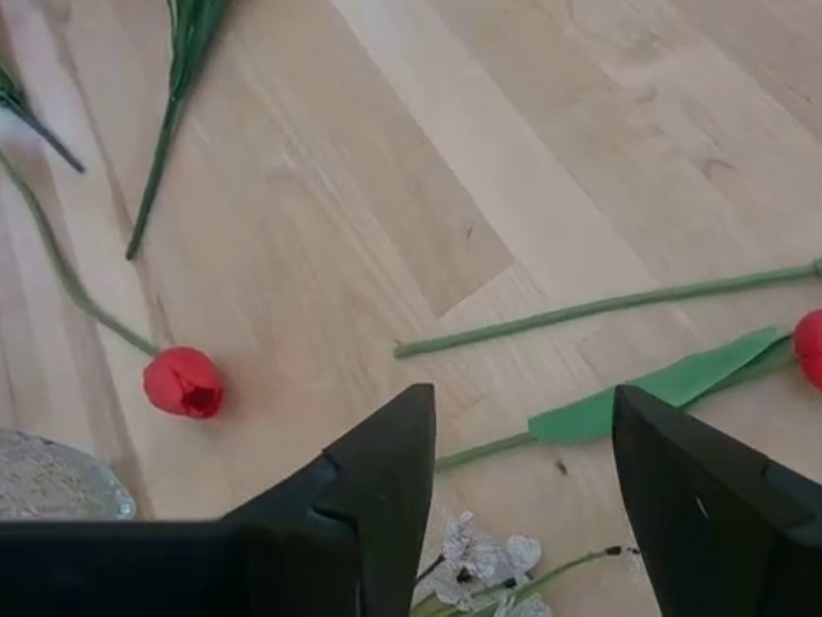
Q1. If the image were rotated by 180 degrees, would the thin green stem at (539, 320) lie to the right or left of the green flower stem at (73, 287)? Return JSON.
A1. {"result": "left"}

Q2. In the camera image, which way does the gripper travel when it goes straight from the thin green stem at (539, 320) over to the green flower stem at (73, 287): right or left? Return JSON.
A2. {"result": "left"}

